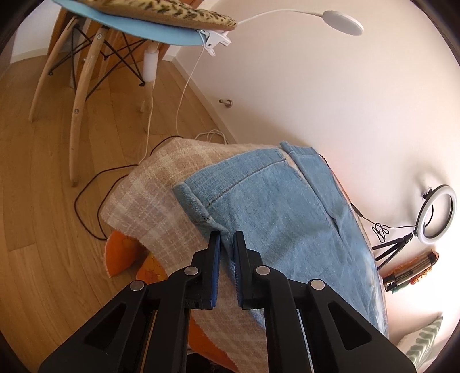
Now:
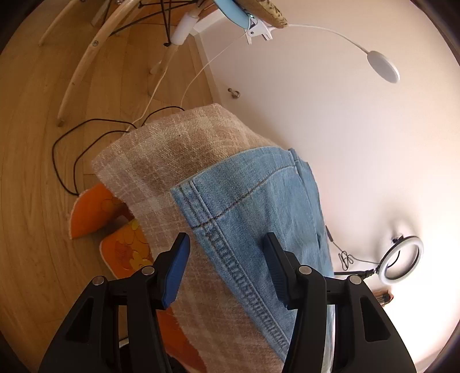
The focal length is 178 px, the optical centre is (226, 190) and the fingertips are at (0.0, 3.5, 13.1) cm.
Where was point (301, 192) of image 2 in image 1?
[296, 183]
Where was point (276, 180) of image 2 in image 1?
[249, 185]
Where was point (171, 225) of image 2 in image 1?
[170, 247]
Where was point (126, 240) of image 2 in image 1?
[149, 267]
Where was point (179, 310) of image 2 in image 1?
[198, 317]
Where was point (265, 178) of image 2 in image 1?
[230, 187]
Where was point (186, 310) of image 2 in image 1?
[203, 316]
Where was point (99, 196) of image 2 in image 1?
[119, 238]
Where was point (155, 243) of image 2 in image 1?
[166, 264]
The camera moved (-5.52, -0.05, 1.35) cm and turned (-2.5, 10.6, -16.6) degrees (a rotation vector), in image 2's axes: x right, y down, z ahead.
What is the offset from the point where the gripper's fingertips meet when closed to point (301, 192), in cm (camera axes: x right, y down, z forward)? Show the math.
Same point in image 1: (296, 183)
Lens distortion: small
With the camera's turn undone = (296, 183) rotated by (2.5, -10.6, 16.6) degrees = (261, 191)
Parallax in x = 261 - 301 = -40 px
Pixels from centre = 261 - 226 = 35 px
Depth = (focal length × move right - pixels from centre × move ahead) / parallax = (178 × (-5.52) - 35 × 1.35) / (-40) = (-982.56 - 47.25) / (-40) = -1029.81 / (-40) = 25.7 cm
Right of the camera ≈ 11.6 cm
Down from the camera ≈ 0.4 cm
Offset = (right, down, depth) - fingertips = (11.6, 0.4, 25.7) - (0.0, 3.5, 13.1) = (11.6, -3.1, 12.6) cm
Between the fingers? no
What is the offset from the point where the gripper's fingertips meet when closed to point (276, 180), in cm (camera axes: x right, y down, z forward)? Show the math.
Same point in image 1: (249, 185)
Lens distortion: small
With the camera's turn undone = (249, 185) rotated by (2.5, -10.6, 16.6) degrees = (218, 179)
Parallax in x = 218 - 276 = -58 px
Pixels from centre = 218 - 226 = -8 px
Depth = (focal length × move right - pixels from centre × move ahead) / parallax = (178 × (-5.52) - (-8) × 1.35) / (-58) = (-982.56 - (-10.8)) / (-58) = -971.76 / (-58) = 16.8 cm
Right of the camera ≈ 4.9 cm
Down from the camera ≈ -0.9 cm
Offset = (right, down, depth) - fingertips = (4.9, -0.9, 16.8) - (0.0, 3.5, 13.1) = (4.9, -4.4, 3.7) cm
Between the fingers? no
